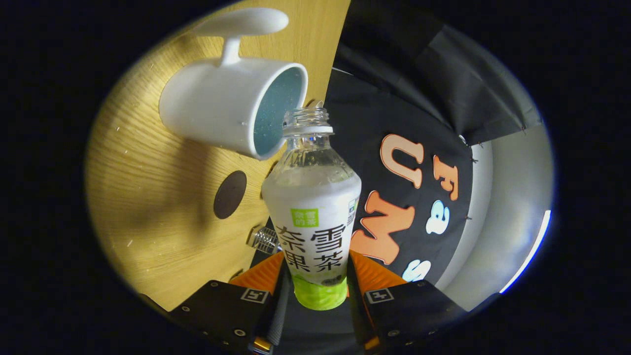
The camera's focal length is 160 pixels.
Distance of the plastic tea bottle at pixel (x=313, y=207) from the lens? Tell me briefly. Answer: I'd say 7.6 cm.
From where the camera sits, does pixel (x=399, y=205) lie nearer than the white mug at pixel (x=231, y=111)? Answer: no
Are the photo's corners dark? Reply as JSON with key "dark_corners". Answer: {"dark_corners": true}
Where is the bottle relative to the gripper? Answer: The bottle is held between the gripper's two fingers.
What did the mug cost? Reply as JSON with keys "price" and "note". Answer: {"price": null, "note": "can't tell from the photo"}
